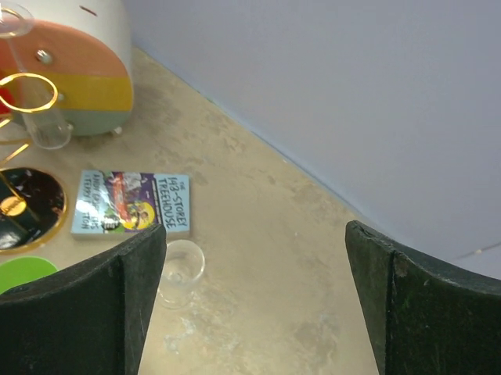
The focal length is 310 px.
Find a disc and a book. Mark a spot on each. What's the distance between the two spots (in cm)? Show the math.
Disc: at (32, 195), depth ≈ 52.5 cm
Book: at (119, 203), depth ≈ 56.1 cm
Offset in the image plane ≈ 13.7 cm
Depth offset = 56.1 - 52.5 = 3.6 cm
Total distance = sqrt(offset in the image plane^2 + depth offset^2) = sqrt(13.7^2 + 3.6^2) = 14.2 cm
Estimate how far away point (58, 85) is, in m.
0.487
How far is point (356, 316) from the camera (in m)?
0.610
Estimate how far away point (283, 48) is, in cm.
59.1
